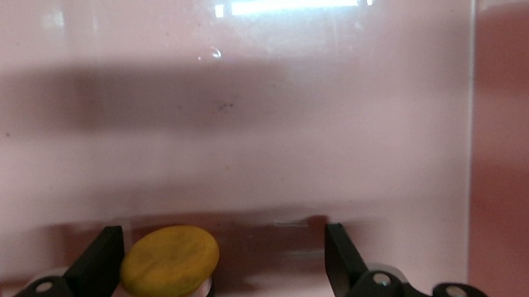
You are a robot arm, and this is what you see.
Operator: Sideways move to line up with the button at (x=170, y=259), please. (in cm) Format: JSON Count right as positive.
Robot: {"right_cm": -1.9}
